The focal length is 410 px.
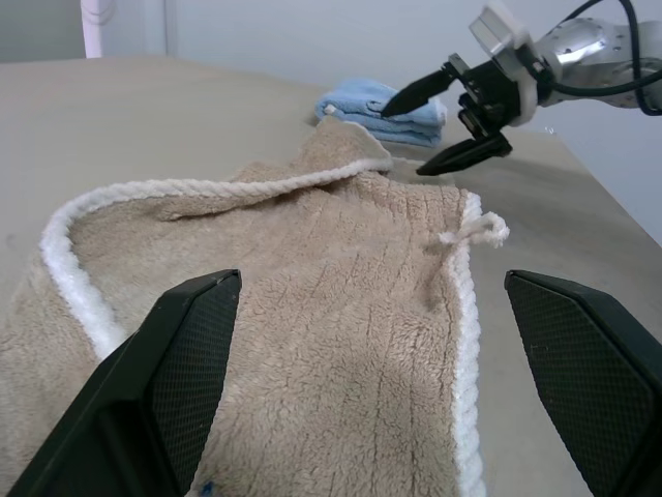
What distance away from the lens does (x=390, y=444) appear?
12.6 cm

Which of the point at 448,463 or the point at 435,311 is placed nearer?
the point at 448,463

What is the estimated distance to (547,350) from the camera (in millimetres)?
85

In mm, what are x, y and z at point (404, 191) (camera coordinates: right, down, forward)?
(47, -39, 263)

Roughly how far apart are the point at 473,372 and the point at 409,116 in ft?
1.100

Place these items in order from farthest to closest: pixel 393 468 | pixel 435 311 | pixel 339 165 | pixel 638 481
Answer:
pixel 339 165 > pixel 435 311 > pixel 393 468 > pixel 638 481

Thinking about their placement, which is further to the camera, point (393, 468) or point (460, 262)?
point (460, 262)

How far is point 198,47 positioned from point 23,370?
2.848ft

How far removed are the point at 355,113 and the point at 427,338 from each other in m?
0.337

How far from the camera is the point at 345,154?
11.44 inches

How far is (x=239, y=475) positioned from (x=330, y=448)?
28mm

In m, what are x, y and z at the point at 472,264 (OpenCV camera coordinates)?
(0.083, 0.008, 0.242)

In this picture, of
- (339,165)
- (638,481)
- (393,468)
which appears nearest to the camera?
(638,481)

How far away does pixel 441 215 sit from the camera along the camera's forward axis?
25.0cm

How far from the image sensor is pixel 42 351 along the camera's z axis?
0.125m

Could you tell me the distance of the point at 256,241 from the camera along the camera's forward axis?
0.720 ft

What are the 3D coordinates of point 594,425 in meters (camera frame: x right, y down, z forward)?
(0.045, 0.030, 0.069)

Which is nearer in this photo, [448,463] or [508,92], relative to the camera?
[448,463]

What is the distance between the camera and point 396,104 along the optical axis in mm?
367

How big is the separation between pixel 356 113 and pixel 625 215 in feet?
0.907

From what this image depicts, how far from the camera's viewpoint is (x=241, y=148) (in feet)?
1.181

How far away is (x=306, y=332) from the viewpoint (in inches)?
6.41

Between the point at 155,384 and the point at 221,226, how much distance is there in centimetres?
17.1
